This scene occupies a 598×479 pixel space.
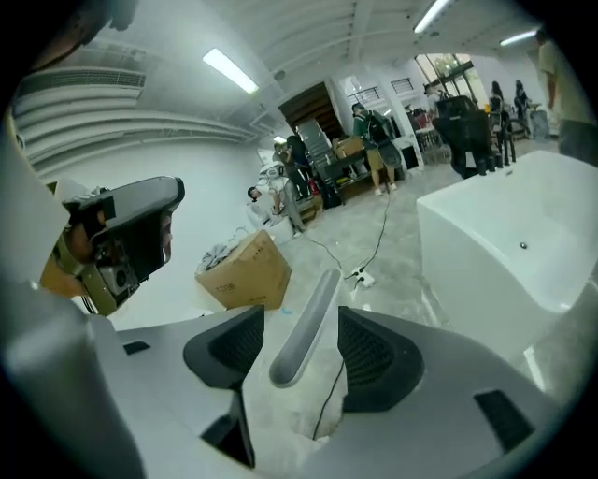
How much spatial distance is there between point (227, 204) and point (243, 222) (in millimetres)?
409

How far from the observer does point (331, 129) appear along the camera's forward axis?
141.18 inches

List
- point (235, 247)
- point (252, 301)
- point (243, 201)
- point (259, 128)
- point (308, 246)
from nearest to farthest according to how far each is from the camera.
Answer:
point (252, 301) → point (235, 247) → point (308, 246) → point (243, 201) → point (259, 128)

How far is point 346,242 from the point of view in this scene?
163.8 centimetres

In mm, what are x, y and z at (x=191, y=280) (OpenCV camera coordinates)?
(-1212, 463, 1306)

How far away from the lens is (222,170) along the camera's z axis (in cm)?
233.5

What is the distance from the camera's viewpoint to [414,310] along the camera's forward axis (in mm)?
660

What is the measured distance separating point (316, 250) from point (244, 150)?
3.285m

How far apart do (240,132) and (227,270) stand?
311.2 centimetres

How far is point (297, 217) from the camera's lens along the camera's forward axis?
245.7 centimetres

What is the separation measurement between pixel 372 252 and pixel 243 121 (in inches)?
143.91

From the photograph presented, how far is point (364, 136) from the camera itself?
1752 millimetres

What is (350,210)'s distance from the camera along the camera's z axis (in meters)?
2.375

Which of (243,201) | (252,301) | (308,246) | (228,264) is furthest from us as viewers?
(243,201)

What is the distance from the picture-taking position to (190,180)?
1.669 metres

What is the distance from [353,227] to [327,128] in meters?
3.568

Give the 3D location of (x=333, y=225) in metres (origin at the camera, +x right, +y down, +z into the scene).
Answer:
(0.522, -0.200, 2.213)

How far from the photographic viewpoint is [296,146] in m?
2.971

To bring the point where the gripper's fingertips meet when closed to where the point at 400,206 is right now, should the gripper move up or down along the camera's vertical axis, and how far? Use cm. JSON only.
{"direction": "up", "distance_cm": 48.4}

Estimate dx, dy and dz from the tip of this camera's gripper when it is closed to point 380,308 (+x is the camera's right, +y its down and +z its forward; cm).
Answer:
(53.5, 40.6, 69.4)

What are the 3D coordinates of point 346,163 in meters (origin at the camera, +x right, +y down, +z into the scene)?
(0.882, -1.448, 2.465)

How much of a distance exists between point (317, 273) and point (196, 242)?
149.8 cm

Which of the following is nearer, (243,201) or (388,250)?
(388,250)

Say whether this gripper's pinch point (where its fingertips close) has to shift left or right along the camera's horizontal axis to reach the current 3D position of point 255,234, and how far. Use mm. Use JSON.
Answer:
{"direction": "left", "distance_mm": 465}

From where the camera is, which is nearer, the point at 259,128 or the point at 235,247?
the point at 235,247

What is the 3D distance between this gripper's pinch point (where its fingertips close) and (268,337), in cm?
121.4

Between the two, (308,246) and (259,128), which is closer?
(308,246)
